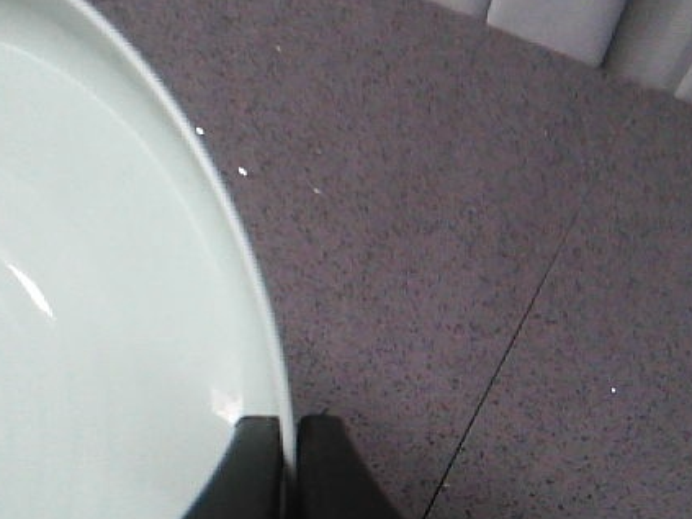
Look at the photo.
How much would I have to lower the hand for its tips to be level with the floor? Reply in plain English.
I'd estimate 31.4 cm.

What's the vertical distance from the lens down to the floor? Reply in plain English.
The camera is at 43.2 cm.

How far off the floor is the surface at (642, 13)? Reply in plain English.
Its height is 5.0 cm.

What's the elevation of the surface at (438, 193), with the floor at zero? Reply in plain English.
It's 0.0 cm up.

